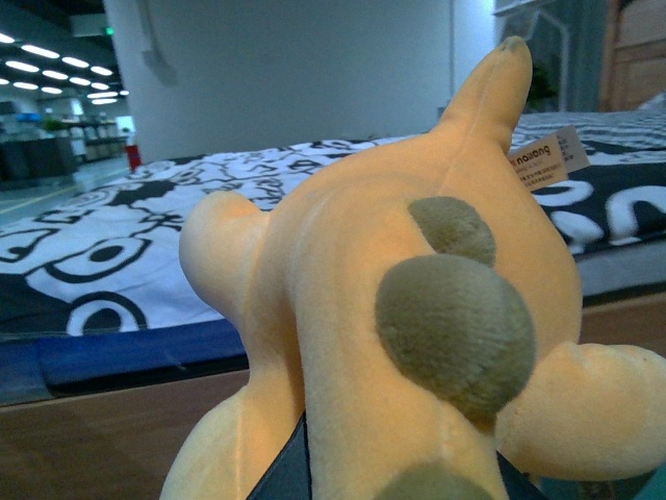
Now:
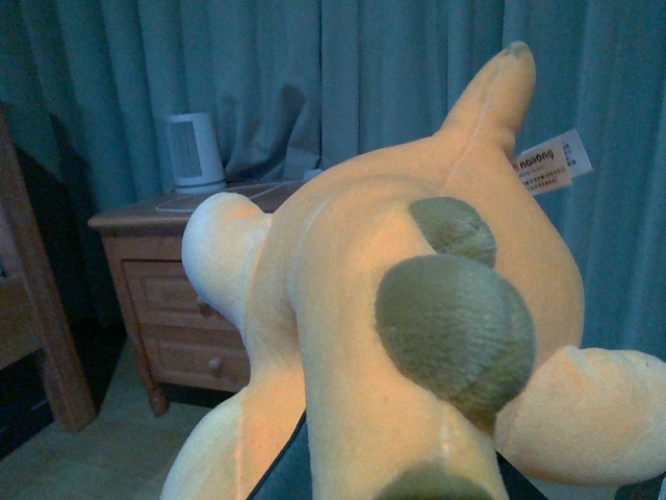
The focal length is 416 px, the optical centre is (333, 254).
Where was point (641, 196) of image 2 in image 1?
hidden
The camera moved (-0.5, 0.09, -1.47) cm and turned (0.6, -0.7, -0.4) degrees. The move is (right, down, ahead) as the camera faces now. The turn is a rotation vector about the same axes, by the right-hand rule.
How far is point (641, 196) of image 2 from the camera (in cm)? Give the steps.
Same point in image 1: hidden, so can't triangulate
Depth by eye ≈ 82.9 cm
